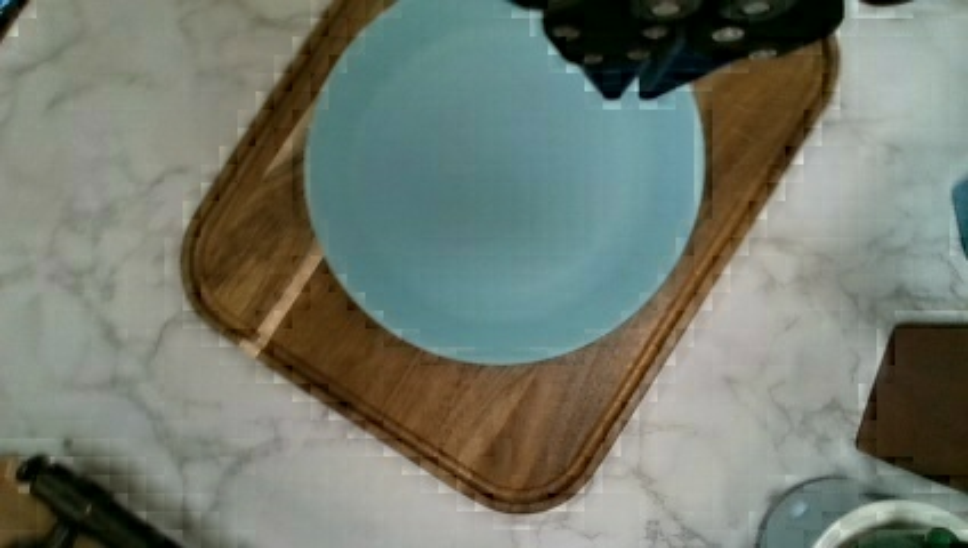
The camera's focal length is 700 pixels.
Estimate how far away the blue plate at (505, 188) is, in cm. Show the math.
Real size ~ 24.7 cm
Edges: (319, 103), (665, 274)
Size in pixels = sqrt((665 - 319)**2 + (274 - 103)**2) = 386 px
Depth = focal length * real size / size in pixels = 700 * 24.7 / 386 = 44.8 cm
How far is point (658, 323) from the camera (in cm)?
45.7
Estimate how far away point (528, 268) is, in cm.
45.8
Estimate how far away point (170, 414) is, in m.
0.483
